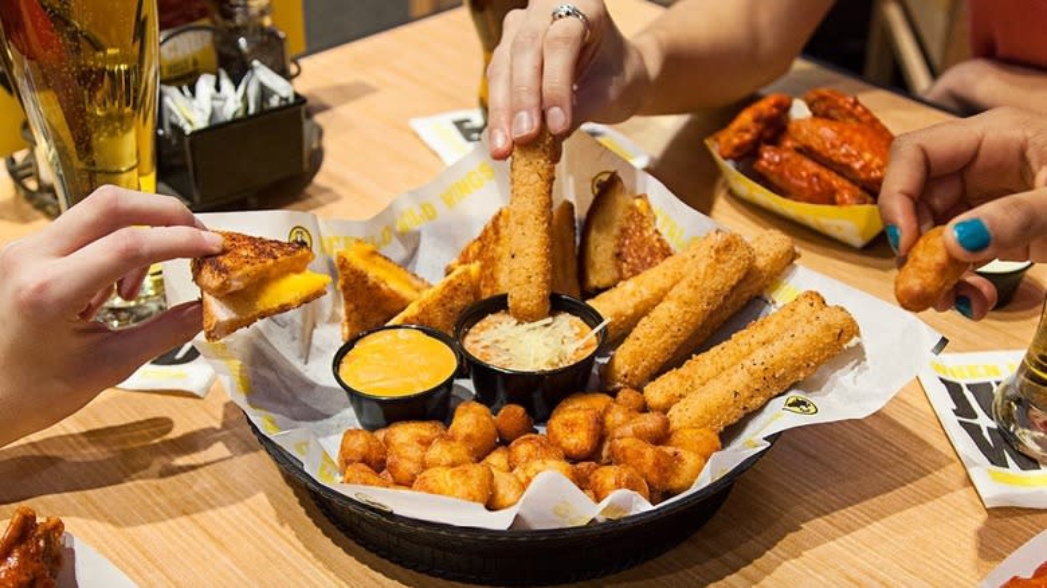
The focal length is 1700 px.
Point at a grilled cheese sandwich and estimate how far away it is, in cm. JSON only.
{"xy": [254, 282], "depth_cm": 77.1}
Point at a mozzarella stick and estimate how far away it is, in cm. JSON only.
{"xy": [532, 228], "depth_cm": 86.9}
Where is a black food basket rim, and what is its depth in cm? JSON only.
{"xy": [506, 536], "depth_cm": 71.0}
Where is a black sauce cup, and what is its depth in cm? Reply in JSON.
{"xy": [524, 381], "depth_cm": 81.6}
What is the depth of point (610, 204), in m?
0.92
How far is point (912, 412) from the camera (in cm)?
86.3
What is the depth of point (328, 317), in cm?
89.0
